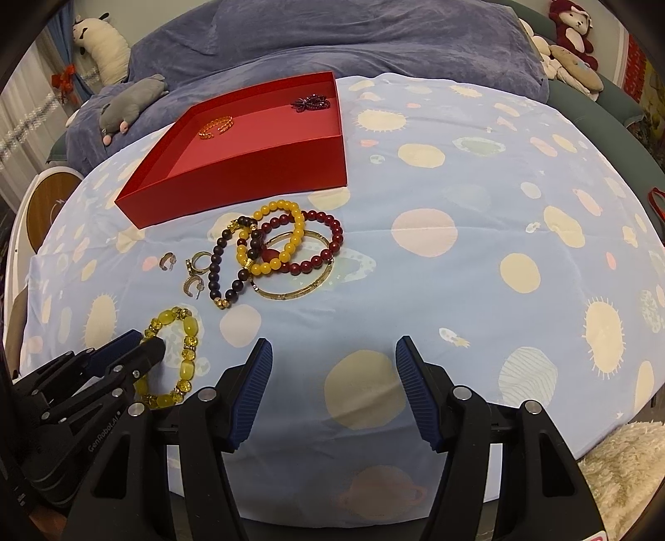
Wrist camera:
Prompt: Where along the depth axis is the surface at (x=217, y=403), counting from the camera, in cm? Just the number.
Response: 7.2

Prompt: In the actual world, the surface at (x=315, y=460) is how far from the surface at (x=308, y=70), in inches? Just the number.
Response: 38.6

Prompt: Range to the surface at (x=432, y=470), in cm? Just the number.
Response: 10.1

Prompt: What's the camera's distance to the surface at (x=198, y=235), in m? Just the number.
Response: 0.204

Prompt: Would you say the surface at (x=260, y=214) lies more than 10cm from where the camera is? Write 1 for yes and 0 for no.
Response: 1

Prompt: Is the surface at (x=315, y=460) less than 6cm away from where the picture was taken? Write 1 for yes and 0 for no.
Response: 0

